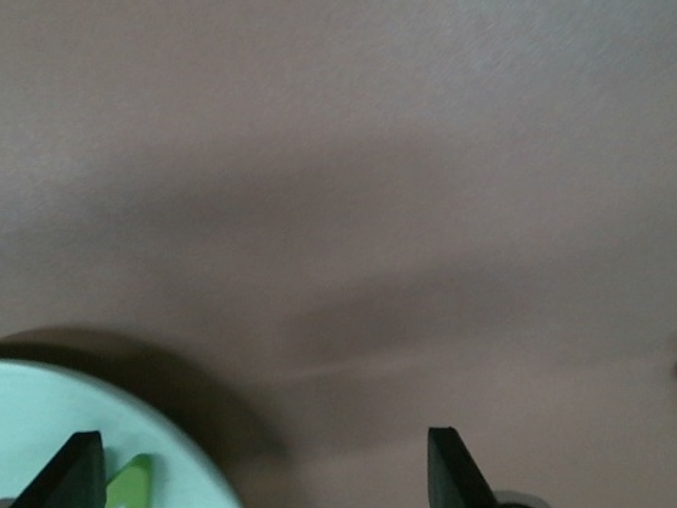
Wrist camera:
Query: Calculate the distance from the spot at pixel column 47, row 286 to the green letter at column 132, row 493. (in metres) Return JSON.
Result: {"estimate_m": 0.090}
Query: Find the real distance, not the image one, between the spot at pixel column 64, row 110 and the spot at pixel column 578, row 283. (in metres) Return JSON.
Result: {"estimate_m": 0.198}
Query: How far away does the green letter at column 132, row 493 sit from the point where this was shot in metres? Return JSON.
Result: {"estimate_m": 0.219}
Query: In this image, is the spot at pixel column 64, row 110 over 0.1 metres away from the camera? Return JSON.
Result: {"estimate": true}
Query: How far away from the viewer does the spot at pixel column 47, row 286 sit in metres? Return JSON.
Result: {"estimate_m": 0.212}
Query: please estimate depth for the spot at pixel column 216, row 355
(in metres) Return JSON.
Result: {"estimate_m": 0.216}
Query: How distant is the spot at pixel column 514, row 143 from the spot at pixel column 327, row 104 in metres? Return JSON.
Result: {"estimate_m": 0.066}
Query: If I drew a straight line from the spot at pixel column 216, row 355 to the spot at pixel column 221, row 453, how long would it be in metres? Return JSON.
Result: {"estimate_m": 0.044}
